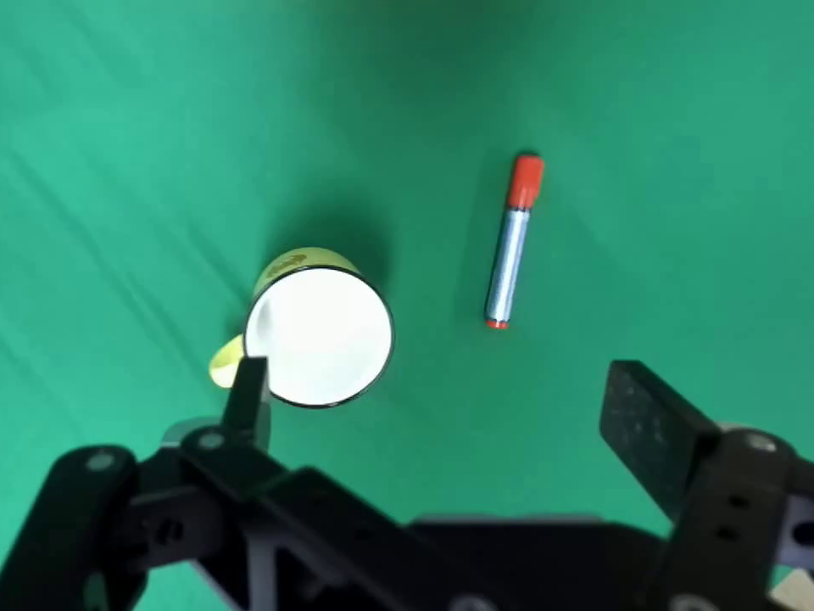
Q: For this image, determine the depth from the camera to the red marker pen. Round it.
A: Around 18 inches
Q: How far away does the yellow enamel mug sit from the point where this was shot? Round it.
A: Around 17 inches
